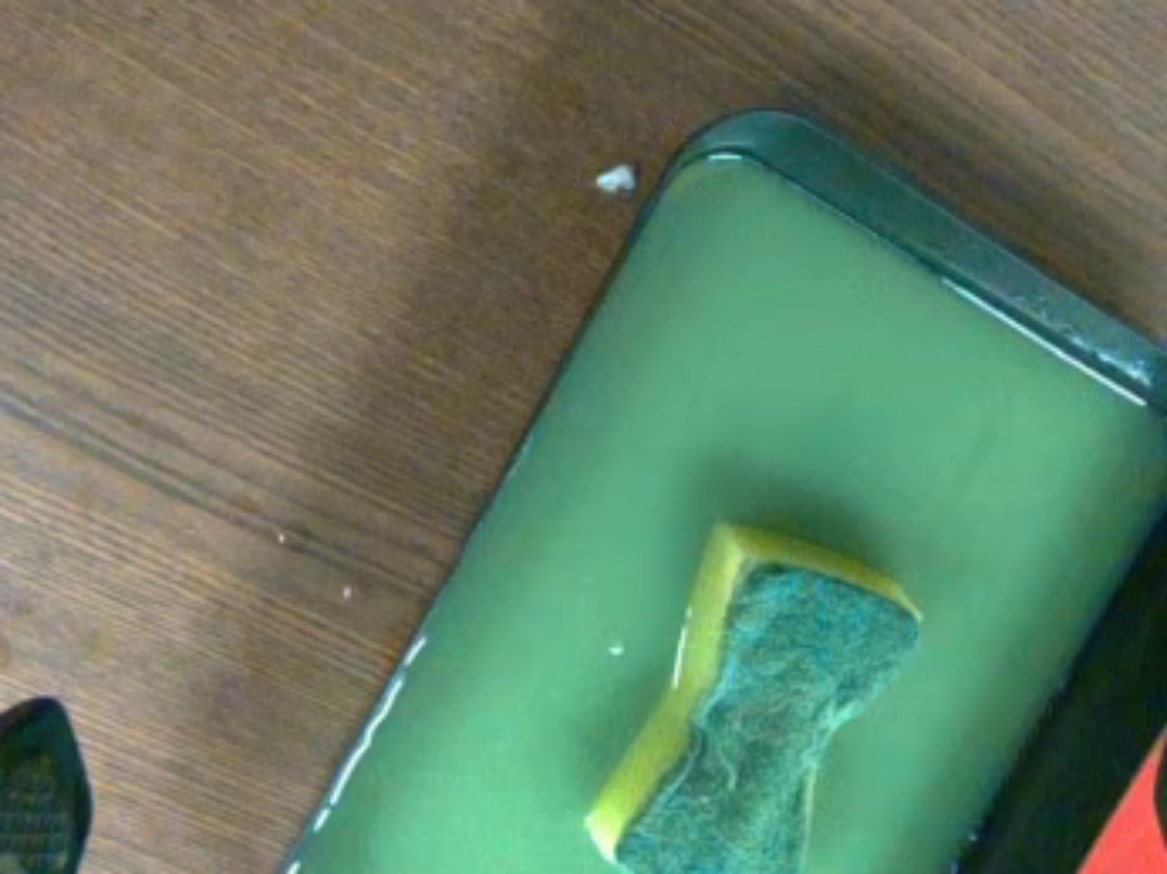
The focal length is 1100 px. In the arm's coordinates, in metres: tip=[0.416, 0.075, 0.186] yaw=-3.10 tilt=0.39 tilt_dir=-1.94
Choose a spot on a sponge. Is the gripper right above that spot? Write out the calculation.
Sponge: at (804, 629)
Where the gripper would land: (504, 418)
Offset right in the picture ≈ 0.075 m
Offset up in the picture ≈ -0.051 m
Picture right, in the arm's axes = (cos(yaw), sin(yaw)) = (cos(-3.10), sin(-3.10)) = (-0.999, -0.042)
Picture up, in the arm's axes = (-sin(yaw), cos(yaw)) = (0.042, -0.999)
Move = offset right × picture right + offset up × picture up = 0.075 × (-0.999, -0.042) + (-0.051) × (0.042, -0.999) = (-0.077, 0.048) m
New position = tip + move = (0.416, 0.075) + (-0.077, 0.048) = (0.339, 0.123) m
Length of the move = √((-0.077)² + 0.048²) = 0.091 m
Lined up (within 0.02 m)? 0.091 ≥ 0.02, so no
